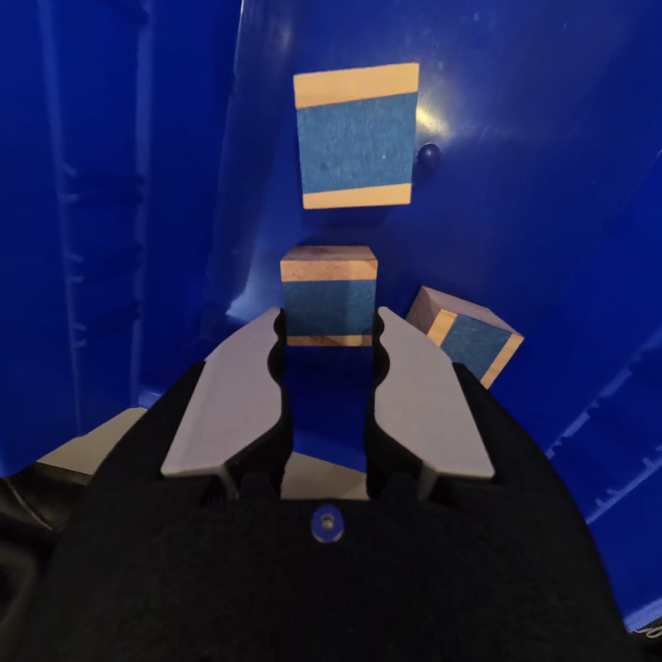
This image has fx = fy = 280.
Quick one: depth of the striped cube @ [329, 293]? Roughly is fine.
Looks like 12 centimeters.
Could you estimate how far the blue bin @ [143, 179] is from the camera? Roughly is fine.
Roughly 9 centimeters.
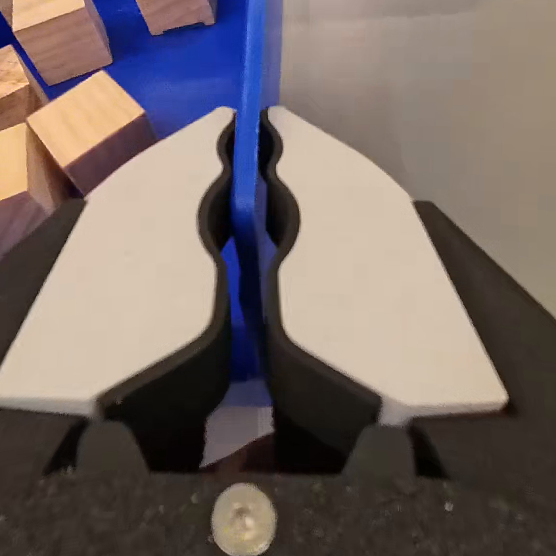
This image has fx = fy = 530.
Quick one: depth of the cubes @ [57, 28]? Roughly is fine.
Looks like 24 centimeters.
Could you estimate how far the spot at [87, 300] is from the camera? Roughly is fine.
Roughly 8 centimeters.
